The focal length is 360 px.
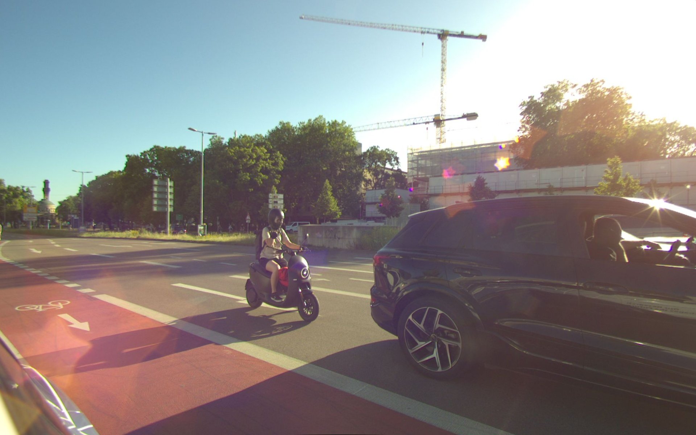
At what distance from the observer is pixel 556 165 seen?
53.5 m

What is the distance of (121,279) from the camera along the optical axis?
31.4ft

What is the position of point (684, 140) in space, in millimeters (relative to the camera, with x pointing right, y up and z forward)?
(49072, 10574, 51930)

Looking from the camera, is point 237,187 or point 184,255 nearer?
point 184,255

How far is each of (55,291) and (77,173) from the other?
5025 cm

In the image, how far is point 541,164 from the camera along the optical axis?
2061 inches

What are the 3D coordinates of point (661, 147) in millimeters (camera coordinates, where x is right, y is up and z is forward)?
(47065, 9872, 53489)

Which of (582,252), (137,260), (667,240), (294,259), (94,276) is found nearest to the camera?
(582,252)

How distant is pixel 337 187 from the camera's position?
261 ft

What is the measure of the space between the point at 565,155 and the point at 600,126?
729 centimetres

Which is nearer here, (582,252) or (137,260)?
(582,252)

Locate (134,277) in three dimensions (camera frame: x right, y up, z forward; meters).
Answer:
(-5.82, -1.67, 10.12)

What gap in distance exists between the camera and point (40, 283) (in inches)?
360

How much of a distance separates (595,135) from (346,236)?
52.4 m

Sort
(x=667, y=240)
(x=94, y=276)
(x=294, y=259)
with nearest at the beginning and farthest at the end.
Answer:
(x=667, y=240) < (x=294, y=259) < (x=94, y=276)

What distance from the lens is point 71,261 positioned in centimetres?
1478

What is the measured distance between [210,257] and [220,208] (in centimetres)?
5402

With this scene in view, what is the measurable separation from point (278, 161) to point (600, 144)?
50797mm

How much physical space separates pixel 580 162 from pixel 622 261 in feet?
176

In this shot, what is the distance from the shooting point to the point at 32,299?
7.27 meters

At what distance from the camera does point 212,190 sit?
60125mm

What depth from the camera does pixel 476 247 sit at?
10.2 feet

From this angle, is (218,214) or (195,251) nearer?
(195,251)
